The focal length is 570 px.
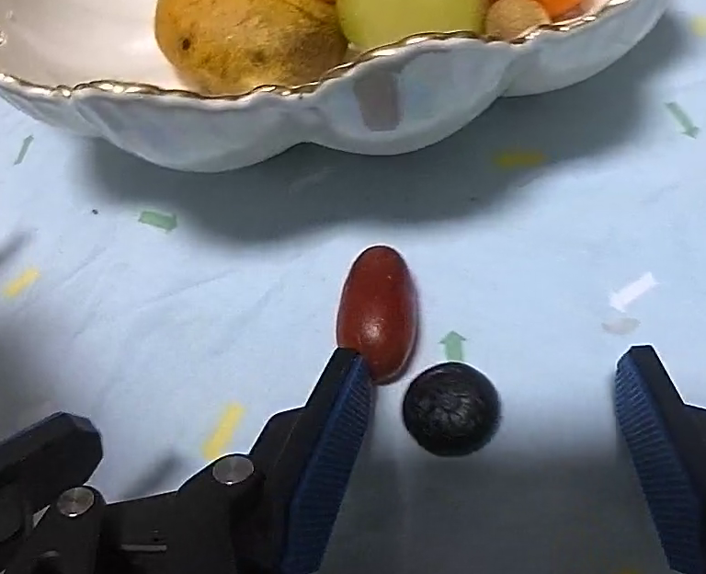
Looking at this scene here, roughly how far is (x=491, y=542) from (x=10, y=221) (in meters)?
0.190

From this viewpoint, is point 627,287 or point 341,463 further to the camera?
point 627,287

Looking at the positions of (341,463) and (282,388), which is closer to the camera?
(341,463)

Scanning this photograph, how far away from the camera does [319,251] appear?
0.157m

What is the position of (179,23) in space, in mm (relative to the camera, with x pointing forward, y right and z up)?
(164, -60, 81)

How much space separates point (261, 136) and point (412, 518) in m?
0.090

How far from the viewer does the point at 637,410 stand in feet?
0.327

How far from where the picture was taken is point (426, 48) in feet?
0.297

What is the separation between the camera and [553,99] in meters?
0.169

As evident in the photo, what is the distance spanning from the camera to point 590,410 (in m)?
0.121

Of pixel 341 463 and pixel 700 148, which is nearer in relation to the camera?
pixel 341 463

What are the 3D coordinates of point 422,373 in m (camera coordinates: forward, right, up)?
(0.125, 0.015, -0.019)

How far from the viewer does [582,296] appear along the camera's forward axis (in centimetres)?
13.5

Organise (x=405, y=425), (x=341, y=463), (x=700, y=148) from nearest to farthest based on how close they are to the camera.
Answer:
(x=341, y=463) < (x=405, y=425) < (x=700, y=148)

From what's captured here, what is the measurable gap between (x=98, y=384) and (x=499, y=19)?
158 millimetres

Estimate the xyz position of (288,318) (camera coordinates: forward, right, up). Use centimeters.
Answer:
(14.8, -1.7, -0.8)

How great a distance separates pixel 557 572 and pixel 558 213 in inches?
3.73

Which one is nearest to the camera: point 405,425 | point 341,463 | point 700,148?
point 341,463

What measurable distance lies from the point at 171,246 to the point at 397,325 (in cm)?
7.8

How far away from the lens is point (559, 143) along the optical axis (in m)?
0.160

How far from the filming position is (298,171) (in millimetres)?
172

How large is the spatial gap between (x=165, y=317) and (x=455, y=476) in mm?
89

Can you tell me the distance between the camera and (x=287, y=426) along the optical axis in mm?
100
